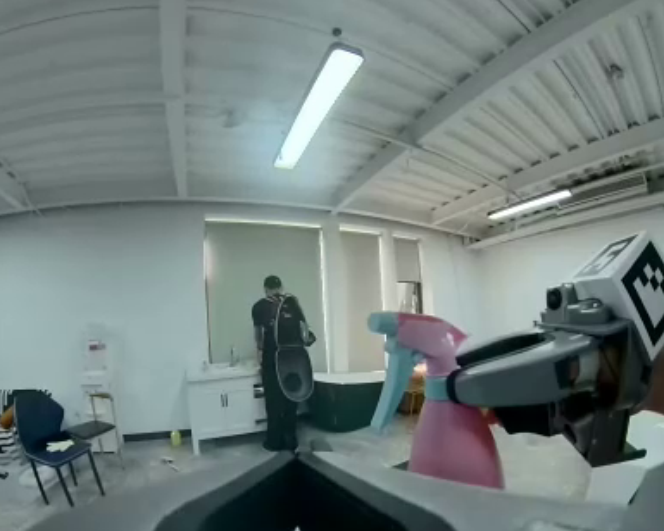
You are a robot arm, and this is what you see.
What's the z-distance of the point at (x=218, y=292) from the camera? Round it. Somewhere near 2.72 metres.
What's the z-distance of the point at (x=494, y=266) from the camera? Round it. Somewhere near 4.47 metres.
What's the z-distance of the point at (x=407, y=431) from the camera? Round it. Somewhere near 2.30 metres.
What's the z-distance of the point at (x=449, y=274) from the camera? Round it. Somewhere near 4.31 metres.
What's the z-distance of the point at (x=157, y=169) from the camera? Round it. Somewhere near 2.26 metres.
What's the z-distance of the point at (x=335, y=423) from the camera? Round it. Somewhere near 2.31 metres.
